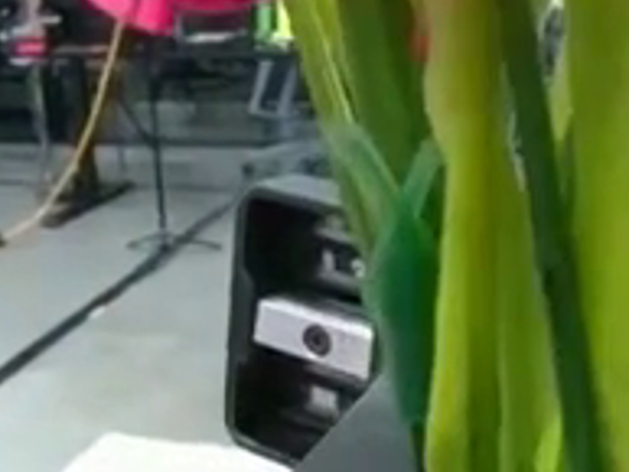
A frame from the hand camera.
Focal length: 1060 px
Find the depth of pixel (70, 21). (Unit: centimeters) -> 445.3
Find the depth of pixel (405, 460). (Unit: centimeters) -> 8.3
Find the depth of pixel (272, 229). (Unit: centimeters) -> 20.2
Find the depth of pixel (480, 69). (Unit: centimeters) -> 6.6
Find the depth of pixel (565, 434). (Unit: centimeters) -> 7.0
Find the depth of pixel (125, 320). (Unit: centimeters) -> 348.4
